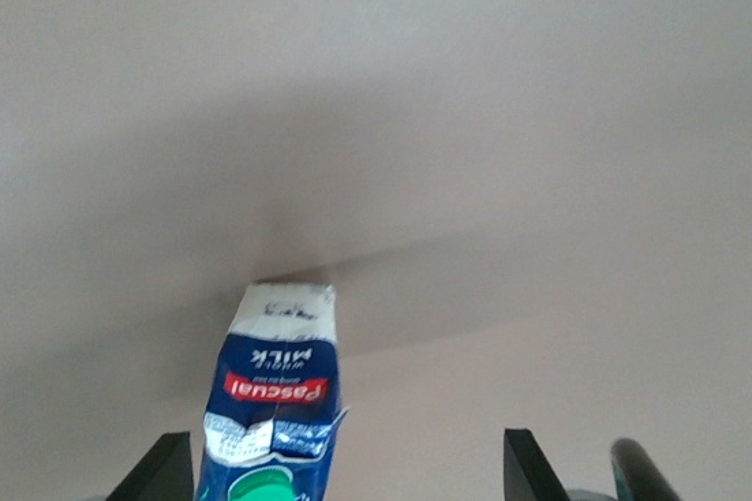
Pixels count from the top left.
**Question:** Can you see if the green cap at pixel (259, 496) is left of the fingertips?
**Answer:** Yes

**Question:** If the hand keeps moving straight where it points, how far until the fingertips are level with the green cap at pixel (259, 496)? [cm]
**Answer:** 8.9

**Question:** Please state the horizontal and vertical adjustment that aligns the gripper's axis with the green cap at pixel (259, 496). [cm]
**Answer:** 4.9 left, 7.5 down

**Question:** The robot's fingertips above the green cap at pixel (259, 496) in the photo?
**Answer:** Yes

